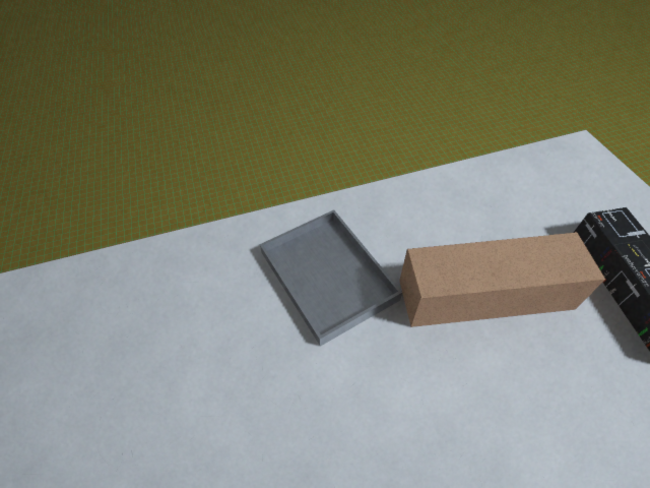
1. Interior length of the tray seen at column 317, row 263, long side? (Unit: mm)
Approximately 152 millimetres.
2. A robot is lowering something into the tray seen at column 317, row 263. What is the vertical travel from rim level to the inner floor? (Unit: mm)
Approximately 17 millimetres.
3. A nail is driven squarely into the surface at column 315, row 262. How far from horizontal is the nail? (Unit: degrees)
Approximately 90°.
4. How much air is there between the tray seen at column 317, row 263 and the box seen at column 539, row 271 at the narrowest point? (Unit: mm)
Approximately 5 millimetres.
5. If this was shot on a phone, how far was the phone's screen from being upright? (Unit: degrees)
Approximately 53°.
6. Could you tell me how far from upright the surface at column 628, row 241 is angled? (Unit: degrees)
Approximately 90°.
